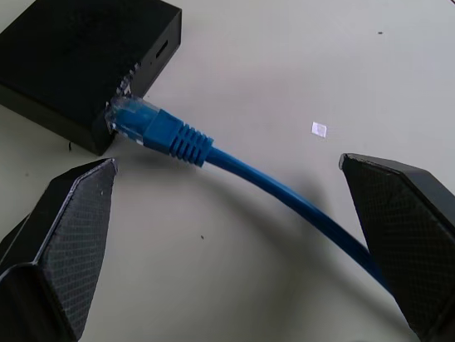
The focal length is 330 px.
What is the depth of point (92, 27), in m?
0.113
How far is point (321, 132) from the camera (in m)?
0.124
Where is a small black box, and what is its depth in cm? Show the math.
Pixel: (95, 37)
Endpoints: (25, 10), (143, 94)
Apparent size = √((143 − 25)² + (94 − 10)²) = 145 px
Actual size ≈ 5.0 cm
Distance = focal length × actual size / apparent size = 330 × 5.0 / 145 = 11.4 cm
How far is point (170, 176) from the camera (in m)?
0.112
